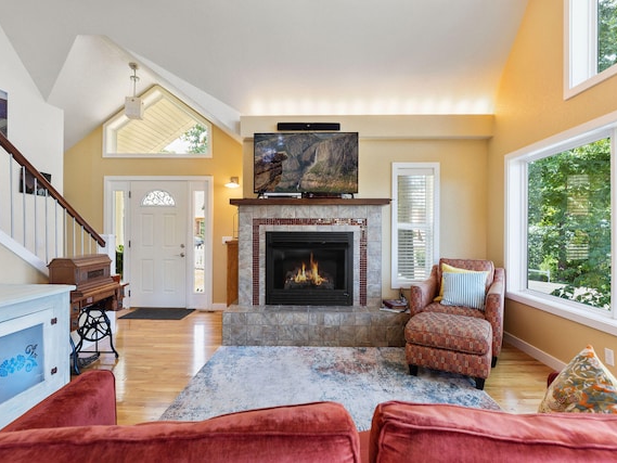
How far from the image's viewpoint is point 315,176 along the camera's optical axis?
3707mm

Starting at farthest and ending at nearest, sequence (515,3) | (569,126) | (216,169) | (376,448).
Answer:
(216,169) > (515,3) > (569,126) > (376,448)

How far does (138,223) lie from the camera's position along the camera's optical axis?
16.0ft

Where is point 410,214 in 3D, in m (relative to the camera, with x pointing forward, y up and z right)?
(3.97, 0.22, 1.28)

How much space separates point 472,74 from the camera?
3.65 metres

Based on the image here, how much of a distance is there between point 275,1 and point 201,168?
2.53 metres

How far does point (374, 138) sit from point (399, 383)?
2715 mm

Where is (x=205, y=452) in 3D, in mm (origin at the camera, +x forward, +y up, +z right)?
(539, -376, -175)

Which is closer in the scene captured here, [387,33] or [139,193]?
[387,33]

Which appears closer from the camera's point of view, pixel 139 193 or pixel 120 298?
pixel 120 298

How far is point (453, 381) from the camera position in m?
2.57

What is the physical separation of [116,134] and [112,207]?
45.6 inches

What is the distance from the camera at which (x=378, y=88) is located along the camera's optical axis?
3.79m

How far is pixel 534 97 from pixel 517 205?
1.10m

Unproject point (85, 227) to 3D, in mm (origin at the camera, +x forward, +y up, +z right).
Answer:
(2935, 40, -2063)

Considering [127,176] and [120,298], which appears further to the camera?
[127,176]

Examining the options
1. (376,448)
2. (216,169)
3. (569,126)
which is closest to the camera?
(376,448)

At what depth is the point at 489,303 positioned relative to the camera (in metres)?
2.80

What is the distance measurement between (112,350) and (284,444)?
3341mm

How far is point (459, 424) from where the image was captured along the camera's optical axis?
1.94 feet

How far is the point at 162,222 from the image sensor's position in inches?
192

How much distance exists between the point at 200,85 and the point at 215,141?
117cm

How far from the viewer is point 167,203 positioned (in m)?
4.90
